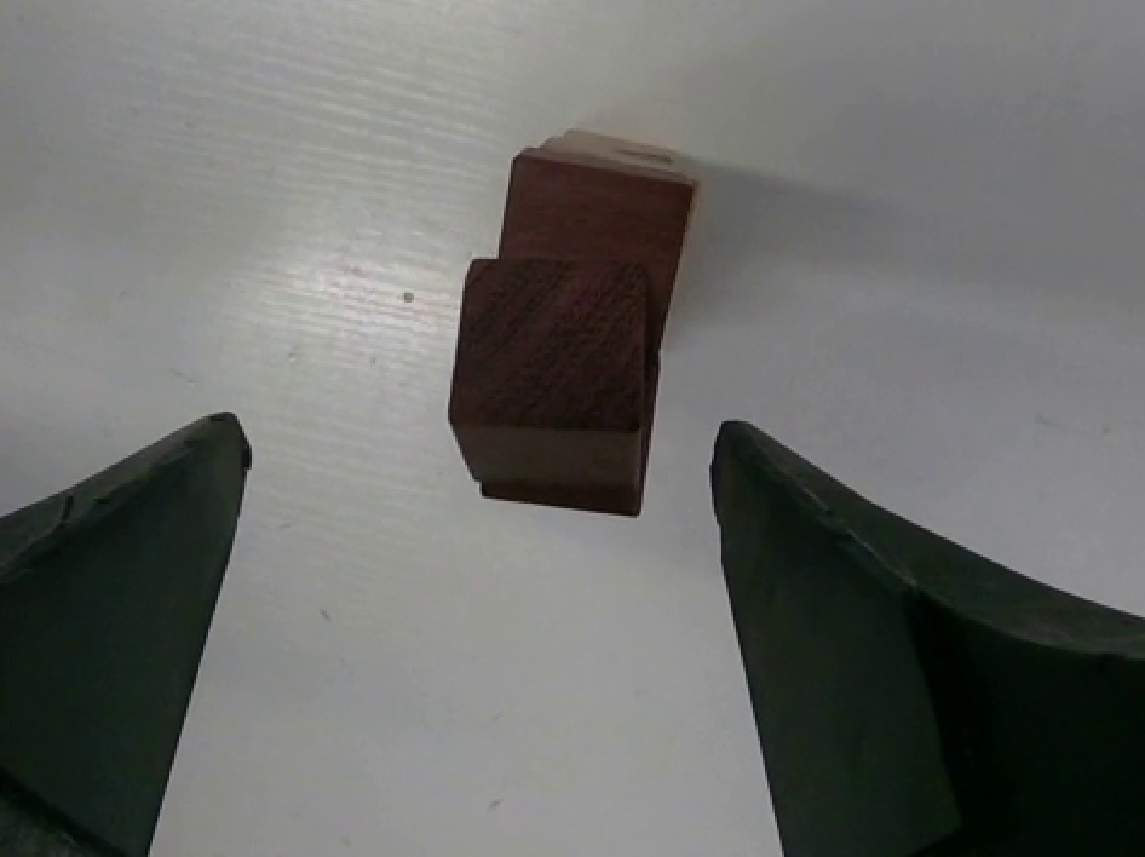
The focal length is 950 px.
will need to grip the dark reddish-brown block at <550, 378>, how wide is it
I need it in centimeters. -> 3 cm
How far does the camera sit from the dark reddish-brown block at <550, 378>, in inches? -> 6 in
